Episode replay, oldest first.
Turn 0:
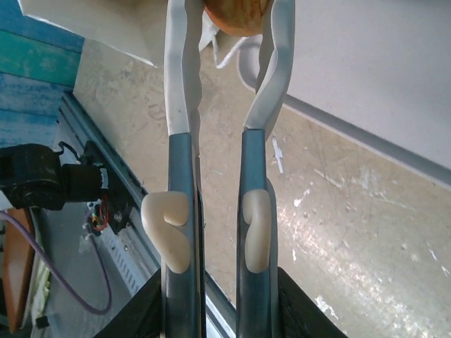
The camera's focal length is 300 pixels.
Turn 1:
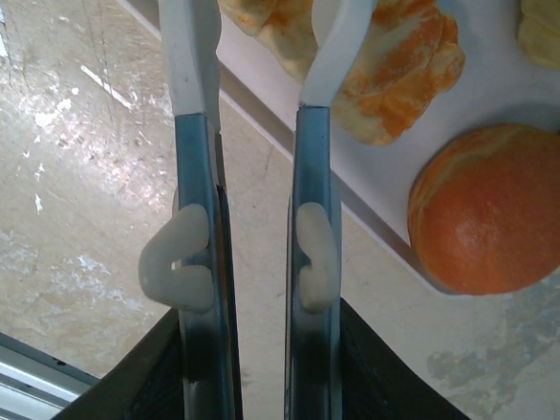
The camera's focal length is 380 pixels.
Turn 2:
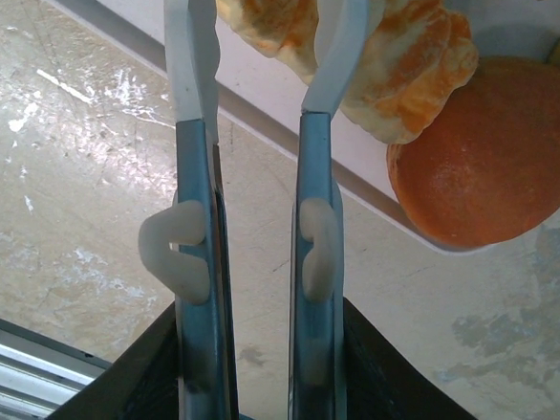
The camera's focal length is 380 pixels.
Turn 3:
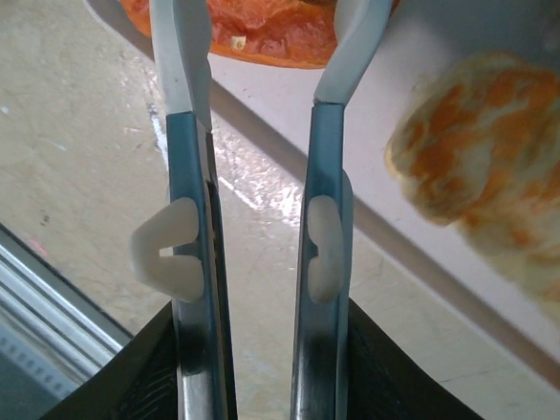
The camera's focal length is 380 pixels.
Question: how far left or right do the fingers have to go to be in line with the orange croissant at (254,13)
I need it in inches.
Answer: left by 0.1 inches

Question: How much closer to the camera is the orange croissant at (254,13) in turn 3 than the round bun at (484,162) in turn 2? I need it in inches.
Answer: 0.9 inches

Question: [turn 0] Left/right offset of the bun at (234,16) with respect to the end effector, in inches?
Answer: right by 0.2 inches

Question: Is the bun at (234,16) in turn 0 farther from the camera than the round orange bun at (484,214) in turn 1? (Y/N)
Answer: N

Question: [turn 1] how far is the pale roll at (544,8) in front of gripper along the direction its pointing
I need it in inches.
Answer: approximately 4.0 inches

